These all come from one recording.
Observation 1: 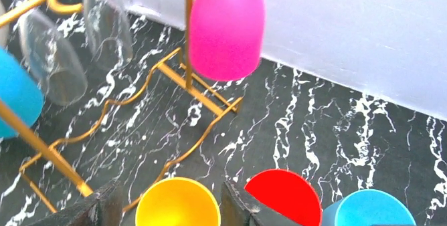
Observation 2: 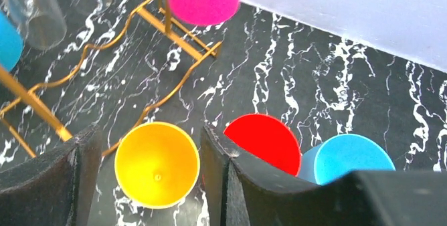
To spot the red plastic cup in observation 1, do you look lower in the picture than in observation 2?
Yes
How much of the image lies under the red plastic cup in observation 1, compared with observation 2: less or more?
Less
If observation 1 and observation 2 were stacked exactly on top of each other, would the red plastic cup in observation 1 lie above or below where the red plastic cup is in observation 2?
Below
